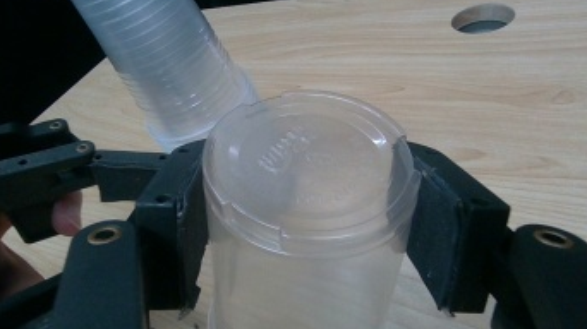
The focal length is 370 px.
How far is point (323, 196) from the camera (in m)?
0.083
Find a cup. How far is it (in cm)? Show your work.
Position in the image: (313, 179)
Opposite edges: (208, 225), (409, 225)
Span in pixels = 409 − 208 = 201 px
Physical span ≈ 4.5 cm
Depth = focal length × physical span / span in pixels = 370 × 4.5 / 201 = 8.3 cm
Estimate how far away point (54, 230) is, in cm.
17.5
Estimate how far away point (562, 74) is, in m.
0.259
